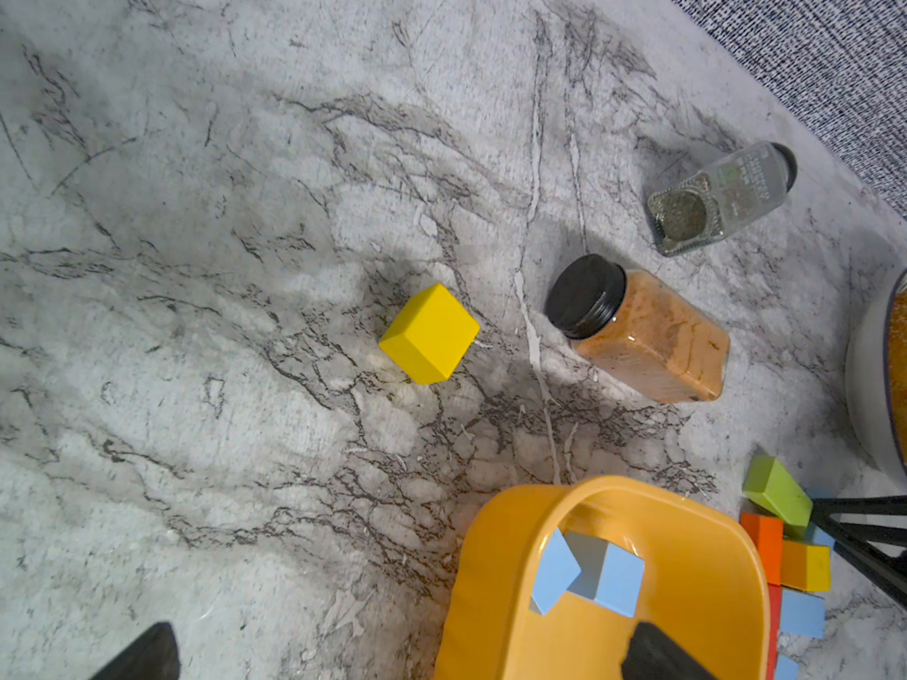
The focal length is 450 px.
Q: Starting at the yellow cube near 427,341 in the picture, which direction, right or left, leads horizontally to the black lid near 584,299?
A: Right
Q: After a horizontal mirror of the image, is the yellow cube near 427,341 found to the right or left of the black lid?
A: Right
